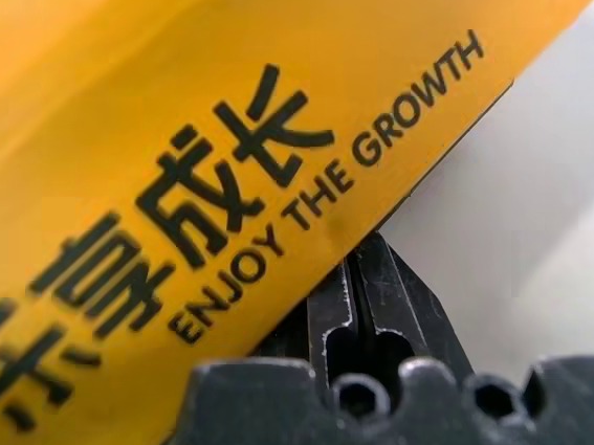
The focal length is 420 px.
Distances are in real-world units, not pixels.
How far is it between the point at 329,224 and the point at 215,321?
2.3cm

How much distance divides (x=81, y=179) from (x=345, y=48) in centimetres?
4.3

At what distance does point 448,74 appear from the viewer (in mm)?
68

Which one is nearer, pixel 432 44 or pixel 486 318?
pixel 432 44

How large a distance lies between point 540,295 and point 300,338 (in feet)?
0.229

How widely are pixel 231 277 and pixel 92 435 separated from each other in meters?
0.031

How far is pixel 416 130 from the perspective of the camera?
68 mm

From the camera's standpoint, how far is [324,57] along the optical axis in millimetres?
62

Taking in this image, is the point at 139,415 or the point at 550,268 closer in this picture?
the point at 139,415

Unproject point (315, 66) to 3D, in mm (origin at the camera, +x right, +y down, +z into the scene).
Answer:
(3, -24, 62)

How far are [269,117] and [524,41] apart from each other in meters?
0.049

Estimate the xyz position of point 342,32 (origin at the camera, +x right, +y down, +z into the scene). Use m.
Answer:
(0.007, -0.029, 0.062)

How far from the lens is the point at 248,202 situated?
0.062 m

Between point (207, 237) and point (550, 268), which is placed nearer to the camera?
point (207, 237)

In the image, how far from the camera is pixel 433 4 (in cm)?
6.5

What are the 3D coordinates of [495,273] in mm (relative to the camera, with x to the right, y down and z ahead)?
(51, 13, 106)

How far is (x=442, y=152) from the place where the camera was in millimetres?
70

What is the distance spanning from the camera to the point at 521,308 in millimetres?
102

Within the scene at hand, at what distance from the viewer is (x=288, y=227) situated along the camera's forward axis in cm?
6.4

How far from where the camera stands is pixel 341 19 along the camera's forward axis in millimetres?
62
